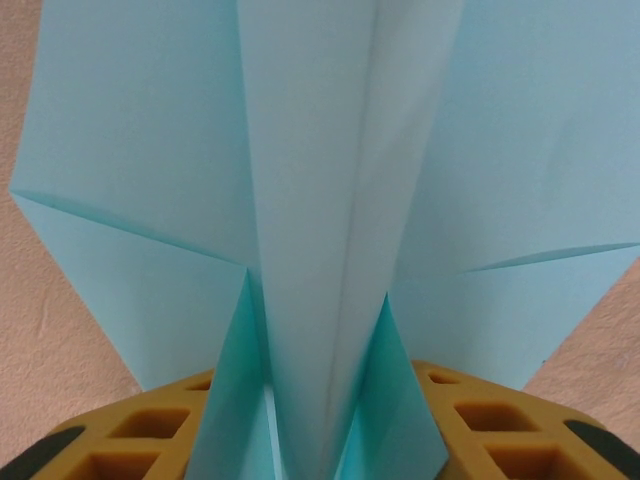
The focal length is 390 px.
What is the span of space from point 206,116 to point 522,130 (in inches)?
2.53

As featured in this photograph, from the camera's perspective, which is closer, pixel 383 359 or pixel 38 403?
pixel 383 359

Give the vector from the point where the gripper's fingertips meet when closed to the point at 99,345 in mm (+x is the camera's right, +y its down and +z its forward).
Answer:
(-55, -7, 2)

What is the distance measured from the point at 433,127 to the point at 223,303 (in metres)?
0.058

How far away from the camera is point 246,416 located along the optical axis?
3.12 inches

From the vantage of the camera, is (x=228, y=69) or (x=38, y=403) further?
(x=38, y=403)

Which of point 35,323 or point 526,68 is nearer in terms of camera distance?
point 526,68

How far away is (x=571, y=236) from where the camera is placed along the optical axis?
0.080 metres

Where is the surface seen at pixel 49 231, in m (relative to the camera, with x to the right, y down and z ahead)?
(-0.061, -0.001, 0.089)

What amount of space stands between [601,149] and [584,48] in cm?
2.0

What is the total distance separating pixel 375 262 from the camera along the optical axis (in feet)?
0.253

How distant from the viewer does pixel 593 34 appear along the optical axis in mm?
73

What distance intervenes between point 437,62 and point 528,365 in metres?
0.067

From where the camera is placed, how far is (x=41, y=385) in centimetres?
9.9

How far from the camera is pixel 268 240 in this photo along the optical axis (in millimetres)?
76

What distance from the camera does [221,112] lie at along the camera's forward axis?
80 millimetres

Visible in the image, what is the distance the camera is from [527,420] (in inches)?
2.55

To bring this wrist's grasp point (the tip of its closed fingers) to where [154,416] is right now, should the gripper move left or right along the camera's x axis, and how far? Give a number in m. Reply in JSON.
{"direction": "left", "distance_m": 0.031}

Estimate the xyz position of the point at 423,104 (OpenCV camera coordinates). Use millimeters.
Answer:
(21, -25, 74)

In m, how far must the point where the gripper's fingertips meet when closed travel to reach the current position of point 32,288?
0.074

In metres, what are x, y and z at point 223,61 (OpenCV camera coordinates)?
(-0.019, -0.035, 0.078)

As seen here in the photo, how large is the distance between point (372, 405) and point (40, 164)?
0.290 feet

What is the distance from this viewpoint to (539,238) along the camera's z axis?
81 millimetres

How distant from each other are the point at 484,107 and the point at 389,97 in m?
0.021
